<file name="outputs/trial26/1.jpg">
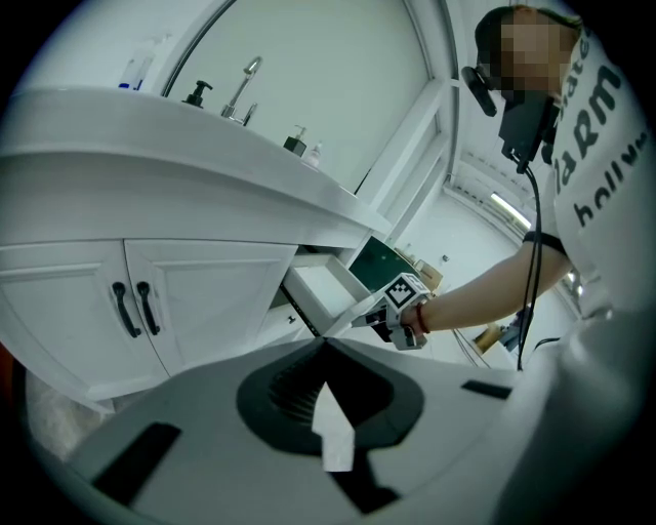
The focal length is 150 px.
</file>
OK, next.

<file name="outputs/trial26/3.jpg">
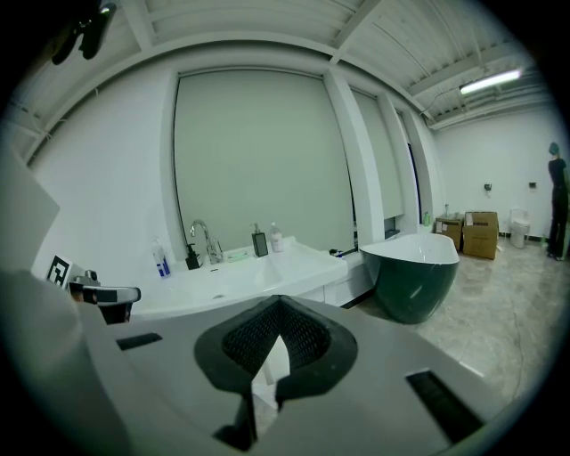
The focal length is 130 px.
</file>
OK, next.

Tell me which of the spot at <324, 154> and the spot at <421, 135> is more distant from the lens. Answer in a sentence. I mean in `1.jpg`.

The farther one is the spot at <421, 135>.

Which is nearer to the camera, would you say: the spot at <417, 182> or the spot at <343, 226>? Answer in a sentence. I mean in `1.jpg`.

The spot at <343, 226> is nearer.

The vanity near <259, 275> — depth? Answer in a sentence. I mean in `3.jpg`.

It's roughly 68.9 centimeters from the lens.

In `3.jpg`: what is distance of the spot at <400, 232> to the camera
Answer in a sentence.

The camera is 158.6 centimeters from the spot at <400, 232>.

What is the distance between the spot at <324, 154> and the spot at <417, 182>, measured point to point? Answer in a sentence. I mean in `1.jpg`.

That's roughly 165.7 centimeters.

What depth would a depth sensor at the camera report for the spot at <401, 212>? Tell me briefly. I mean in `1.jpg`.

About 204.7 centimeters.

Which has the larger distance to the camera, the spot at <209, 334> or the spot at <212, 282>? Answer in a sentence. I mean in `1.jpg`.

My answer is the spot at <209, 334>.

